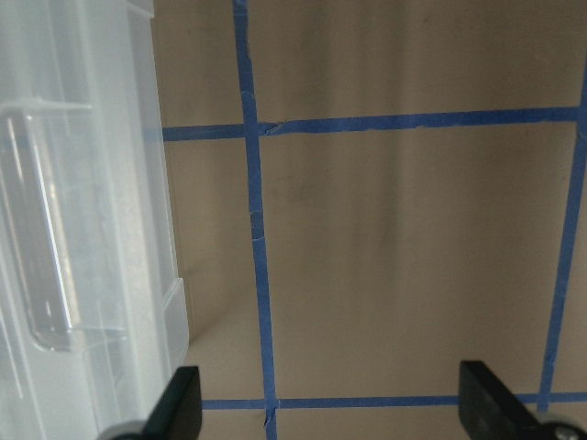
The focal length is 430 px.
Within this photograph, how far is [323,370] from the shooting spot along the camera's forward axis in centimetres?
37.0

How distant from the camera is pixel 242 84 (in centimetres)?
30.2

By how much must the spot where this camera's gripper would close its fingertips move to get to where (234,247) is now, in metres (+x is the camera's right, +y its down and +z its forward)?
(-0.060, -0.035, 0.178)

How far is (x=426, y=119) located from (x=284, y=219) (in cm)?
12.7

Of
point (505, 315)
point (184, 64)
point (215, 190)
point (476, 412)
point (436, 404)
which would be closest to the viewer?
point (476, 412)

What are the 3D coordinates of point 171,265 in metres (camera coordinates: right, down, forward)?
(-0.099, 0.036, 0.340)

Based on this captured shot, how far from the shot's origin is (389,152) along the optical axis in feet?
1.02

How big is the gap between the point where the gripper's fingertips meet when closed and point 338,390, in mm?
236

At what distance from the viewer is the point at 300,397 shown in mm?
379

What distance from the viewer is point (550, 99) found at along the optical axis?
0.975 ft

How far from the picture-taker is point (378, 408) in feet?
1.25

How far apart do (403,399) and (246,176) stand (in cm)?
23.8

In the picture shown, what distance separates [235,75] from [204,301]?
0.18 m

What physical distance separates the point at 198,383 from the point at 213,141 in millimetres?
206

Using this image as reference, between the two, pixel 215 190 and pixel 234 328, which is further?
pixel 234 328

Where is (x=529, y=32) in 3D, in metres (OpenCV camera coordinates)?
(0.157, -0.126, 0.285)

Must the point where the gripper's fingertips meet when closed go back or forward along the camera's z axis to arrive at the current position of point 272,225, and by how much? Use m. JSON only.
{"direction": "forward", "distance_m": 0.172}

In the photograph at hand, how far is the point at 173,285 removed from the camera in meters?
0.34

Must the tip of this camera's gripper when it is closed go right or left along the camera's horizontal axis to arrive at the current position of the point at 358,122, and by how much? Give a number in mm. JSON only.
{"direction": "right", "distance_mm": 33}

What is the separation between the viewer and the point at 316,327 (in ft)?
1.17

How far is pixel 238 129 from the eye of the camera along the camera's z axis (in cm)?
31.1

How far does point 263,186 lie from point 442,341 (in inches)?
7.78

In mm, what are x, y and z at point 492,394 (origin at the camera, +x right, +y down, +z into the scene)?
(56, 50, 121)

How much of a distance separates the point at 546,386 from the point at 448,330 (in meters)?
0.10

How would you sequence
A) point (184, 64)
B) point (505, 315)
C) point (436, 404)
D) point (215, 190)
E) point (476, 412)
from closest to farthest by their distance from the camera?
point (476, 412), point (184, 64), point (215, 190), point (505, 315), point (436, 404)

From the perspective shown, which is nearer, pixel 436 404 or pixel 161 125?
pixel 161 125
